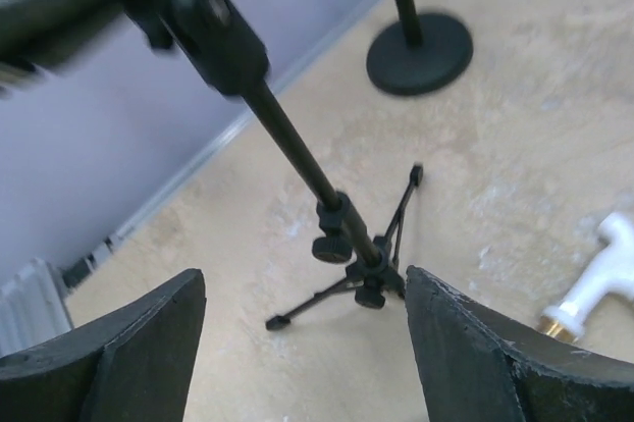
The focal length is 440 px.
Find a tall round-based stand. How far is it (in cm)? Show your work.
Position in the image: (419, 55)
Edge pixels: (383, 30), (472, 53)
Apparent span = sqrt((472 - 383)**2 + (53 - 30)**2) = 92 px
True span ~ 10.0 cm
Distance from the camera = focal length * true span / apparent span = 440 * 10.0 / 92 = 47.8 cm
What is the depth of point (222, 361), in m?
0.404
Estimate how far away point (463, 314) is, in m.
0.103
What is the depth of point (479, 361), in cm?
9.0
